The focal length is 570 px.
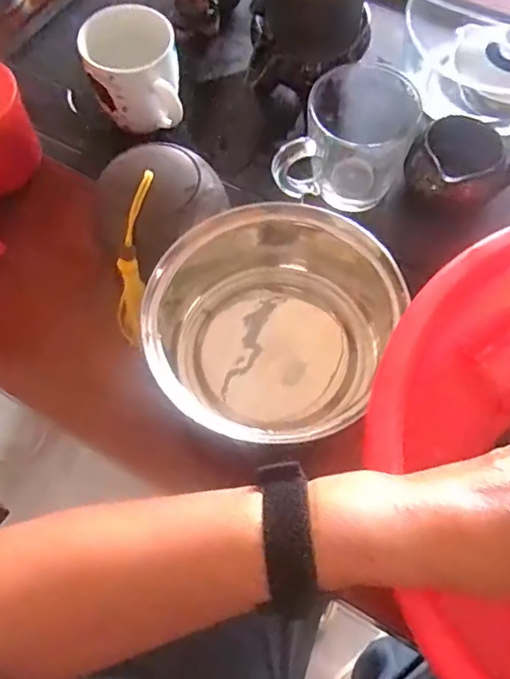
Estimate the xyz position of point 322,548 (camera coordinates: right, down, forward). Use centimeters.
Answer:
(2.8, 8.7, 23.3)

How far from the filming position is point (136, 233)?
407 mm

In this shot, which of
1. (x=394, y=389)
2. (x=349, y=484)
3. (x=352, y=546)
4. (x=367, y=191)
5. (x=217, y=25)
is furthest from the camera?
(x=217, y=25)

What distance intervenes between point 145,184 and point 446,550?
305 millimetres

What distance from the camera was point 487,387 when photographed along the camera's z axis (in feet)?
1.218

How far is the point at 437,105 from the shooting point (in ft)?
1.869

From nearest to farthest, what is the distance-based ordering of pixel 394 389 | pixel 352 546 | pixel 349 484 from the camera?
1. pixel 352 546
2. pixel 349 484
3. pixel 394 389

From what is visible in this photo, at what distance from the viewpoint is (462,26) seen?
1.796 feet

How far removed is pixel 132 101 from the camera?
1.732 feet

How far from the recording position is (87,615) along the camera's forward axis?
0.796ft

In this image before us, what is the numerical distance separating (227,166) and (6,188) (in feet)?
0.851

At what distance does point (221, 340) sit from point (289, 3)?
0.919ft

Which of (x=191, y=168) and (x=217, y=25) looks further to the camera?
(x=217, y=25)

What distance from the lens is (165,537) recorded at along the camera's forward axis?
23.8cm

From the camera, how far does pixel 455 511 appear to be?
0.769 ft

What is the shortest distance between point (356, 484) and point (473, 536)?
5.3 cm

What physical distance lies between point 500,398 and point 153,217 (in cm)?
26.9

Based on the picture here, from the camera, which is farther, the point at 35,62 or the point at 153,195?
the point at 35,62

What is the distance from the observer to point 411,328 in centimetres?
32.9

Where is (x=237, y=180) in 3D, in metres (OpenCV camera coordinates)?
(-0.021, -0.188, 0.674)

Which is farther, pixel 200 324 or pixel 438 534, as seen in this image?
pixel 200 324

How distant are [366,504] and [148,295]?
0.643ft

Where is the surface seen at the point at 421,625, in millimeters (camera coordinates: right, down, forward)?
(80, 137, 269)
